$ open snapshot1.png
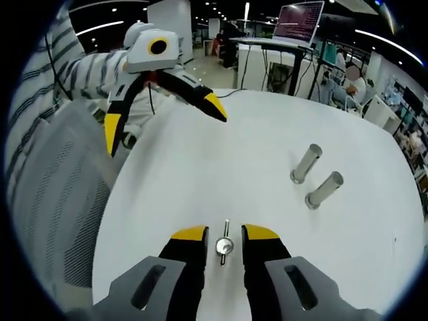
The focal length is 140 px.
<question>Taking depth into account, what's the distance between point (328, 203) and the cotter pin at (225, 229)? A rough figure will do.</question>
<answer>Between point (328, 203) and the cotter pin at (225, 229), the distance is 16 cm.</answer>
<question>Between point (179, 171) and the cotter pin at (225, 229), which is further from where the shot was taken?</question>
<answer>Measured from the camera, the farther of the cotter pin at (225, 229) and point (179, 171) is point (179, 171).</answer>
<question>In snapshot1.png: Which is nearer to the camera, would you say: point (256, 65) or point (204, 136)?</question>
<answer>Comparing how far point (256, 65) and point (204, 136) are from the camera, the nearer is point (204, 136).</answer>
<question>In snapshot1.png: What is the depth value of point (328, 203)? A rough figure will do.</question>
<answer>Point (328, 203) is at a depth of 17 cm.</answer>
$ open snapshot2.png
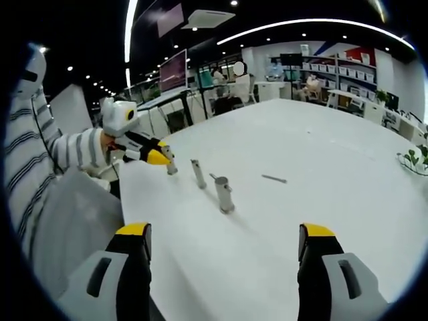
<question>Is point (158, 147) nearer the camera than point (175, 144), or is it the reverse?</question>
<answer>Of point (158, 147) and point (175, 144), the shallower in depth is point (158, 147).</answer>
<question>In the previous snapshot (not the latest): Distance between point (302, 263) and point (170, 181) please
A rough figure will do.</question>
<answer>From point (302, 263) to point (170, 181) it is 19 cm.</answer>
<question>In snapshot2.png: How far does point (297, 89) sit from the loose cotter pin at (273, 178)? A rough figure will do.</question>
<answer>A string stretched from the loose cotter pin at (273, 178) to point (297, 89) would measure 460 cm.</answer>
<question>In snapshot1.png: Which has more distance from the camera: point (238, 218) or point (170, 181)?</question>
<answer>When point (170, 181) and point (238, 218) are compared by camera distance, the farther is point (170, 181).</answer>
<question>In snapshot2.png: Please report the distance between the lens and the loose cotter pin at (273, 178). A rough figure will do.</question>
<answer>The distance from the camera to the loose cotter pin at (273, 178) is 27 cm.</answer>
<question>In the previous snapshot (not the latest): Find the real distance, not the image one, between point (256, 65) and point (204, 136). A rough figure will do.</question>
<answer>The distance from point (256, 65) to point (204, 136) is 182 cm.</answer>
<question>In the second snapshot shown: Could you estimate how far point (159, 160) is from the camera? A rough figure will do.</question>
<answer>The image puts point (159, 160) at a depth of 27 cm.</answer>
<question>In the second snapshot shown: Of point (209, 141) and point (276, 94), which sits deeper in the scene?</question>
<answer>Of point (209, 141) and point (276, 94), the camera is farther from point (276, 94).</answer>
